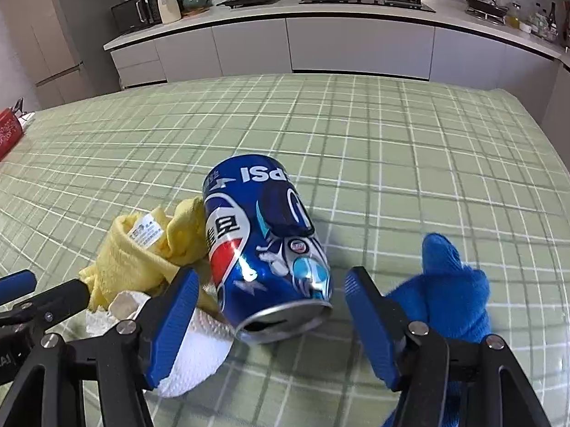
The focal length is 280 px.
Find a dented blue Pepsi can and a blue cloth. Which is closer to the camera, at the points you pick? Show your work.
Dented blue Pepsi can: pixel (268, 248), depth ≈ 12.9 cm
Blue cloth: pixel (452, 281), depth ≈ 10.6 cm
Comparison: 10.6 < 12.9
Answer: blue cloth
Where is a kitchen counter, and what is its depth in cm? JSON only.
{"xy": [360, 10], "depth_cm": 108.7}
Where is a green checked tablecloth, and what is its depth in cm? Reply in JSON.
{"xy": [406, 167], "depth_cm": 23.5}
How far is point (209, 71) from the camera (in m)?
1.556
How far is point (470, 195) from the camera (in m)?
0.201
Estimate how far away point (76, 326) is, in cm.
16.8
